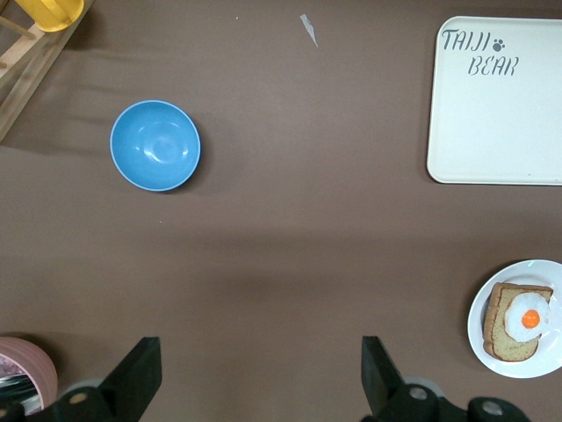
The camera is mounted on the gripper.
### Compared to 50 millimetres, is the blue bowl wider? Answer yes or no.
Yes

